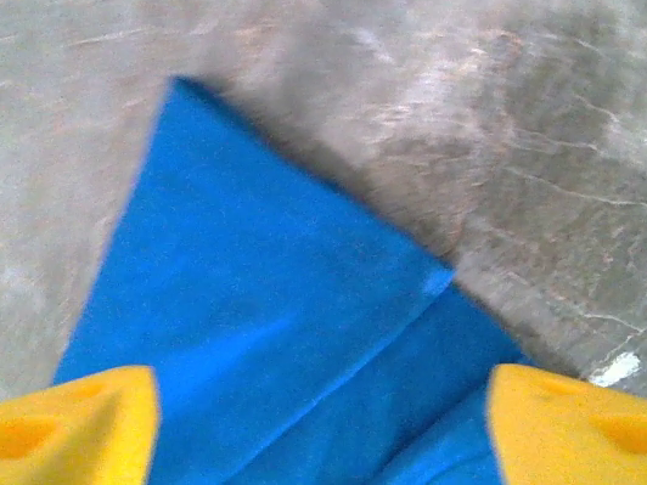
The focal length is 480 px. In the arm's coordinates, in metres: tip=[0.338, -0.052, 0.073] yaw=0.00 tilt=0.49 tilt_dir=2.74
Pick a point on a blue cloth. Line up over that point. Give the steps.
Blue cloth: pixel (320, 357)
Spot straight below the gripper: (398, 290)
Error right in the image ~ -0.025 m
Error up in the image ~ -0.028 m
Image right, in the arm's axes = (cos(yaw), sin(yaw)) = (cos(0.00), sin(0.00)) = (1.000, 0.000)
Image up, in the arm's axes = (-sin(yaw), cos(yaw)) = (0.000, 1.000)
Move = error right * image right + error up * image up = -0.025 * (1.000, 0.000) + (-0.028) * (0.000, 1.000) = (-0.025, -0.028) m
New position = tip + move = (0.338, -0.052) + (-0.025, -0.028) = (0.313, -0.080) m
Distance to move = sqrt((-0.025)**2 + (-0.028)**2) = 0.038 m
Already lined up (within 0.02 m)? 0.038 >= 0.02, so no
